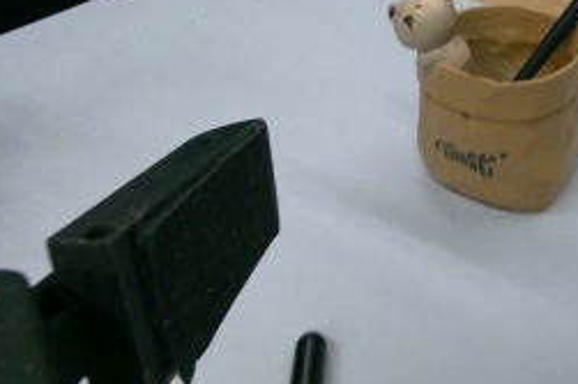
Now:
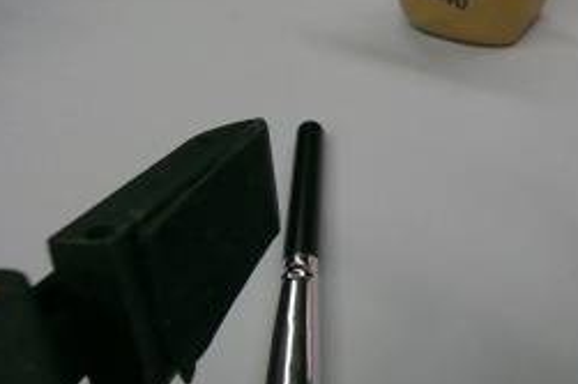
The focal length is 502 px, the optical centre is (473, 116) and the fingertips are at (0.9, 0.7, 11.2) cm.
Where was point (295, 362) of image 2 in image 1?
out of view
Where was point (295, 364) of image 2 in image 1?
out of view
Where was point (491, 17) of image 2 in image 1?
[520, 186]
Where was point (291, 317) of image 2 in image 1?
out of view
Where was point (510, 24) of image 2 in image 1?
[541, 192]
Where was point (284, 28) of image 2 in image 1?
[297, 174]
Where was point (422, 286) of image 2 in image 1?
out of view
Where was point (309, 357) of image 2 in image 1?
out of view
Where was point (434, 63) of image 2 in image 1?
[455, 232]
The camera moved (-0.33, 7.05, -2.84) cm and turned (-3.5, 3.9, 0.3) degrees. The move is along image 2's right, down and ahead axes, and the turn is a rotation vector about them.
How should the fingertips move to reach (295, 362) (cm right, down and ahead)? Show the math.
Same point in image 1: out of view, so can't triangulate
Estimated depth ≈ 14.3 cm
Right of the camera = (x - centre x) * depth / focal length = (295 - 473) * 14.3 / 502 = -5.1 cm
Down from the camera = (y - centre y) * depth / focal length = (362 - 116) * 14.3 / 502 = 7.0 cm
From the fingertips = (right, down, depth) - fingertips = (-5.1, 7.0, 14.3) - (0.9, 0.7, 11.2) = (-6.0, 6.3, 3.1) cm
Between the fingers? no
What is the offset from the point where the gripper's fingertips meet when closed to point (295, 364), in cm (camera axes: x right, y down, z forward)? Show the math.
Same point in image 1: out of view, so can't triangulate
Estimated depth ≈ 14.3 cm
Right of the camera = (x - centre x) * depth / focal length = (295 - 473) * 14.3 / 502 = -5.1 cm
Down from the camera = (y - centre y) * depth / focal length = (364 - 116) * 14.3 / 502 = 7.1 cm
From the fingertips = (right, down, depth) - fingertips = (-5.1, 7.1, 14.3) - (0.9, 0.7, 11.2) = (-6.0, 6.4, 3.1) cm
Between the fingers? no
